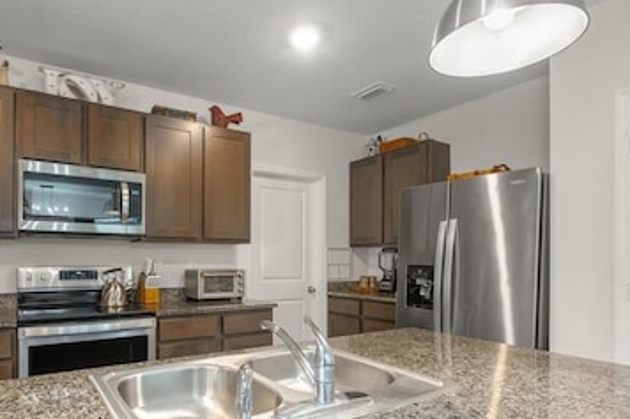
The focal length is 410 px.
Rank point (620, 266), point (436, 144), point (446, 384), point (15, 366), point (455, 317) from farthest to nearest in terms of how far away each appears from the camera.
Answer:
point (436, 144)
point (455, 317)
point (620, 266)
point (15, 366)
point (446, 384)

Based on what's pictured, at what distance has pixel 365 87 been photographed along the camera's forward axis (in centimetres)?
343

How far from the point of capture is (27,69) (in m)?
2.50

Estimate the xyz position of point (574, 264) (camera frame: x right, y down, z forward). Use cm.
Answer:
(134, 33, 256)

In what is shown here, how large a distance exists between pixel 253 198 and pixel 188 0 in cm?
187

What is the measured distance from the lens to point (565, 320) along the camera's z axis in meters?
2.55

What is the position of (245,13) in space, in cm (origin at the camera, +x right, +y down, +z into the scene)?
(-42, -104, 232)

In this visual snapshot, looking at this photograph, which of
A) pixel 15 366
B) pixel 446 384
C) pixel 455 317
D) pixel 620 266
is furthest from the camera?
pixel 455 317

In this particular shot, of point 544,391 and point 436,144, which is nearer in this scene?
point 544,391

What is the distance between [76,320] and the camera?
6.55 feet

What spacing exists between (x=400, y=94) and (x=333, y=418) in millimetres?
3154

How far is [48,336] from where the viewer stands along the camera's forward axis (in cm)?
187

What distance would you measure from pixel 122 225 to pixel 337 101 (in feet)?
6.78

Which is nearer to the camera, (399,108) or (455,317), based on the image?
(455,317)

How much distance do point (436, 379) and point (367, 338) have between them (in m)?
0.57

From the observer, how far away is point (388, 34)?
270 centimetres

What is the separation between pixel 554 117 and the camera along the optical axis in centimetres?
276

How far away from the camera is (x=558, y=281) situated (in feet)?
8.53

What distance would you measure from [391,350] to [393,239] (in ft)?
8.39

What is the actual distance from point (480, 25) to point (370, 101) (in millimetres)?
2395

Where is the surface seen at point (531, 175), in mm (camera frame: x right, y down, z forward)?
(1165, -155, 2704)

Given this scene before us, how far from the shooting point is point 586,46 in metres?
2.67
